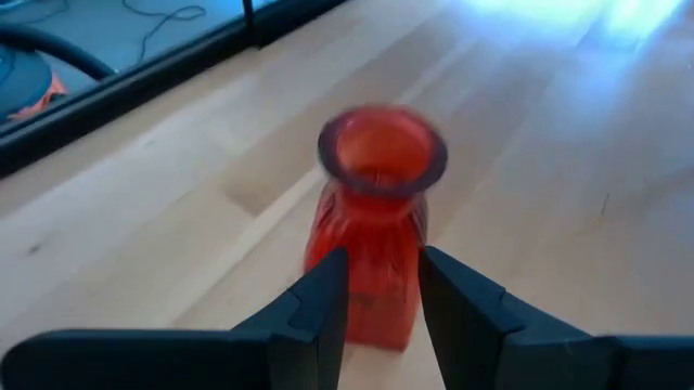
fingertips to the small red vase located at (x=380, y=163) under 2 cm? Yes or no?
No.
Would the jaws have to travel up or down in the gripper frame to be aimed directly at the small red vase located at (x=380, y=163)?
Up.
